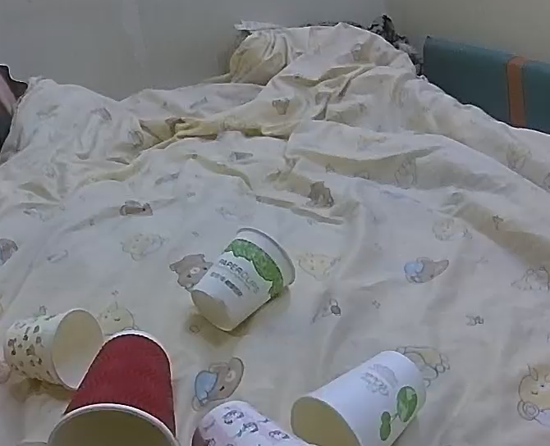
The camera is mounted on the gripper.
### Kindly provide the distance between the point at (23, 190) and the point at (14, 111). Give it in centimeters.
Roughly 49.4 centimeters.

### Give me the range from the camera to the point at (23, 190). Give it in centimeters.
Roughly 77.8 centimeters.

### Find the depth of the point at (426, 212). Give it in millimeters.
Roughly 670 millimeters.

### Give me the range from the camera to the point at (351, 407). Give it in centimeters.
Roughly 29.2 centimeters.

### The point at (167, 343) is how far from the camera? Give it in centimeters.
Roughly 43.6 centimeters.

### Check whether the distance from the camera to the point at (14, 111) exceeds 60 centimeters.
Yes.

